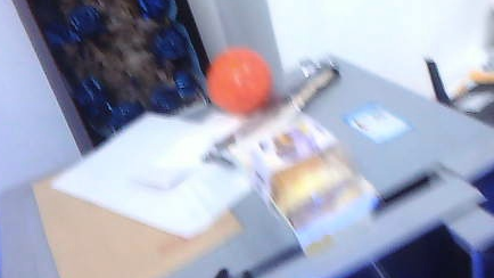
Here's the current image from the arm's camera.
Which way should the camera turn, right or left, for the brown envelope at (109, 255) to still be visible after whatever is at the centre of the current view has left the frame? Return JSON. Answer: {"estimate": "left"}
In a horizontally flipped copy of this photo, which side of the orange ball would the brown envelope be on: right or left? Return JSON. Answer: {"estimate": "right"}
